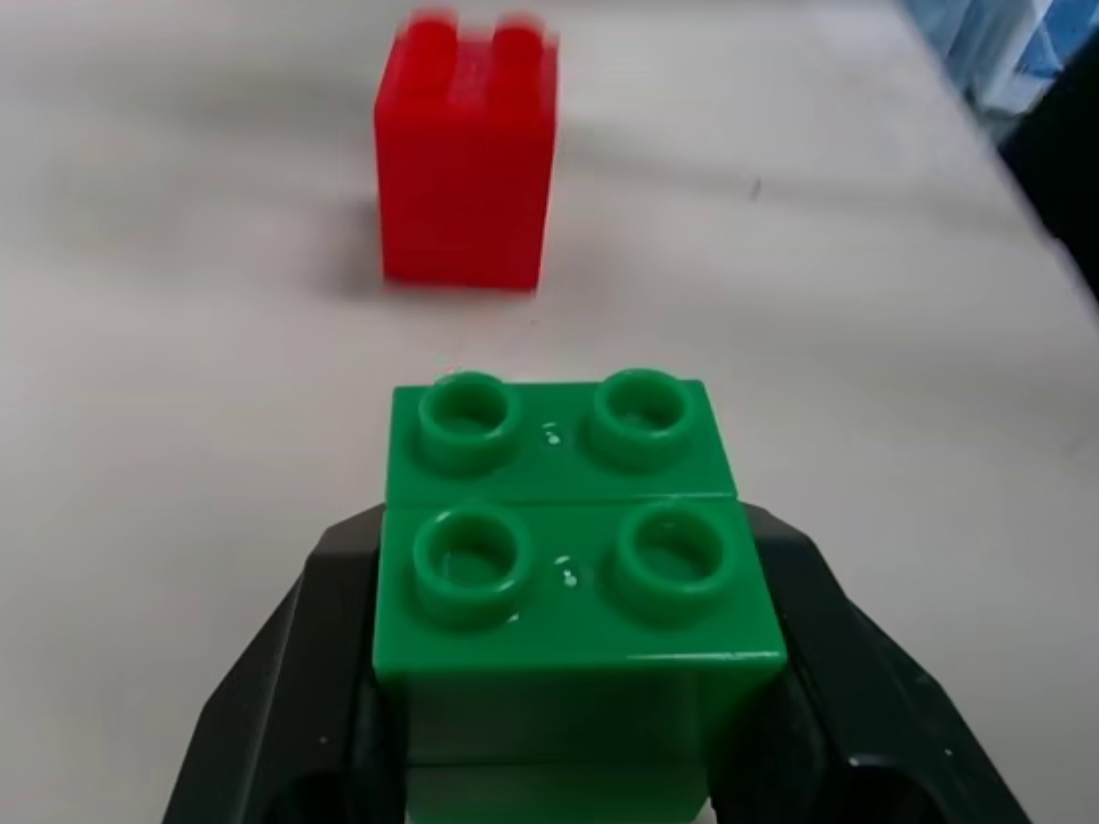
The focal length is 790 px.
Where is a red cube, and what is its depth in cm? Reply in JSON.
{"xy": [467, 177], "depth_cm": 15.0}
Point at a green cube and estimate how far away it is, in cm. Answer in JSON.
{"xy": [567, 601], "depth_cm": 6.8}
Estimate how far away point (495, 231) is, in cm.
15.8
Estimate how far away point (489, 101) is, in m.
0.14
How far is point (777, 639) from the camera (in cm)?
6.5
